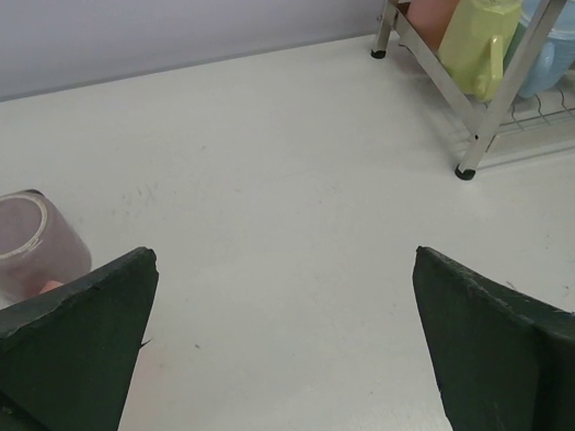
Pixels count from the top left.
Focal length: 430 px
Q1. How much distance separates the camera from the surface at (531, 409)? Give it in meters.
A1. 0.077 m

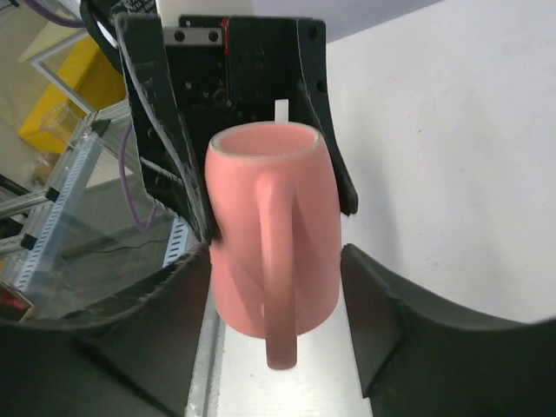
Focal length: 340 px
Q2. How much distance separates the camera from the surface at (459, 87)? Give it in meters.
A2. 0.471 m

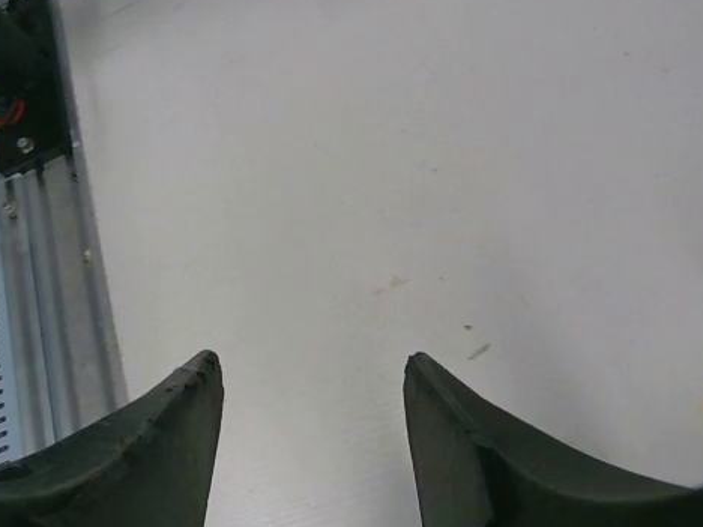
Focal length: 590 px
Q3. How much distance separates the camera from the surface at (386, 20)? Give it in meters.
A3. 0.454 m

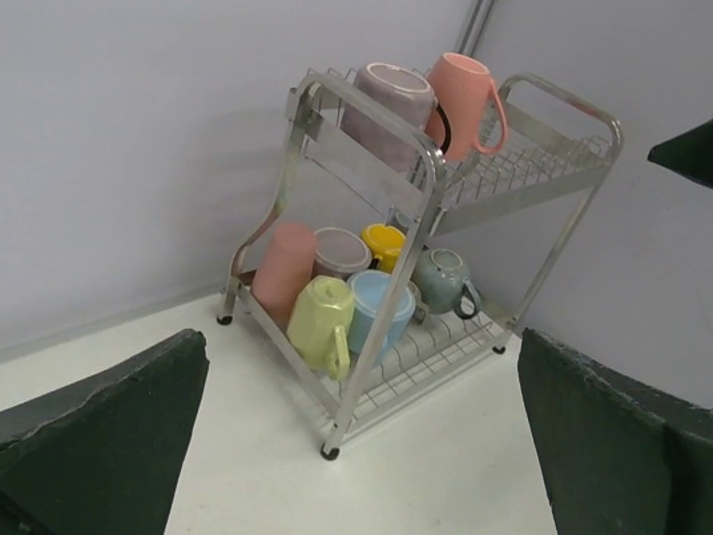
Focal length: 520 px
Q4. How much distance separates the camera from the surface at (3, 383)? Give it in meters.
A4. 0.616 m

